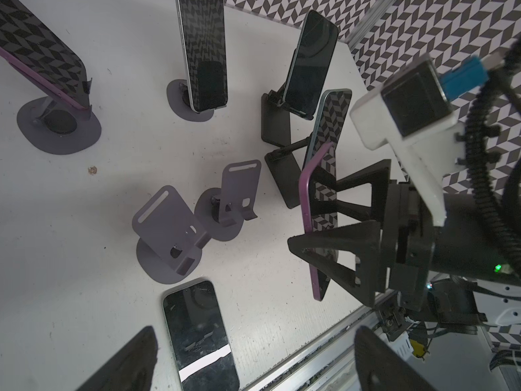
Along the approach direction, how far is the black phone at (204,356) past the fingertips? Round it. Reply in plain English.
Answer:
Something like 5 inches.
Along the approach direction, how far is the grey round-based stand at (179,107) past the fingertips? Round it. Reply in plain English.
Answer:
Something like 14 inches.
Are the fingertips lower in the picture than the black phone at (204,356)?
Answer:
No.
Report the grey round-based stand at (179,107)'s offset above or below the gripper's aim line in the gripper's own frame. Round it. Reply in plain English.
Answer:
Shift 2 inches up.
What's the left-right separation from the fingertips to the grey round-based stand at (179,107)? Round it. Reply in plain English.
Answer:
Probably 5 inches left.
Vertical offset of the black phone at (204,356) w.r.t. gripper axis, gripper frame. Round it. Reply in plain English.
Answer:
Target offset 8 inches down.
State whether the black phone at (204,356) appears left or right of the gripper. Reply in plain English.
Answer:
That's left.
